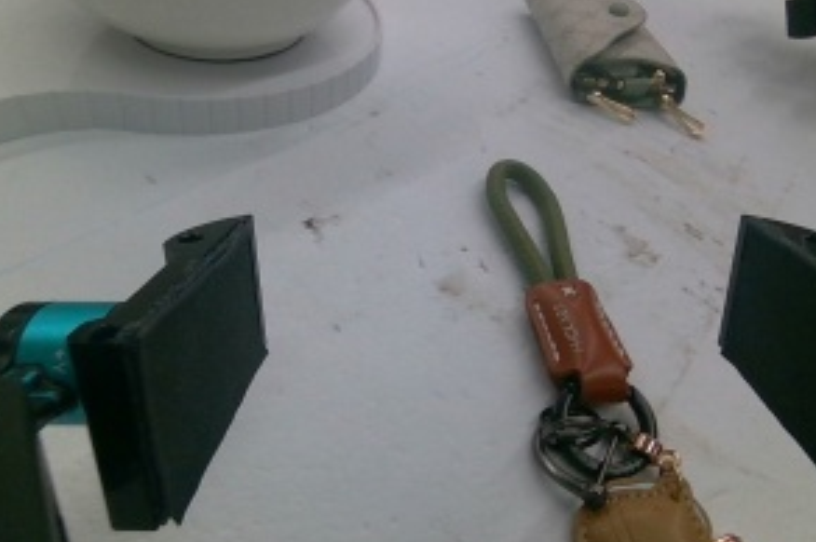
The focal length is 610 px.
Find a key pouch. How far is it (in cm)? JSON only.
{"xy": [618, 68], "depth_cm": 28.7}
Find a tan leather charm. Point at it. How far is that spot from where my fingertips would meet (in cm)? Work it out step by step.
Where the fingertips would meet: at (490, 283), depth ≈ 11.4 cm
Tan leather charm: at (579, 345), depth ≈ 16.4 cm
Ahead = object depth − fingertip depth = 16.4 − 11.4 = 5.0 cm
Right of the fingertips ≈ 2.8 cm
Down from the fingertips ≈ 2.0 cm
Distance = √(ahead² + right² + down²) = √(5.0² + 2.8² + 2.0²) = 6.1 cm
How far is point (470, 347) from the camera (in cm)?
17.4
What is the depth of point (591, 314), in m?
0.17
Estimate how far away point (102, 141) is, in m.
0.21
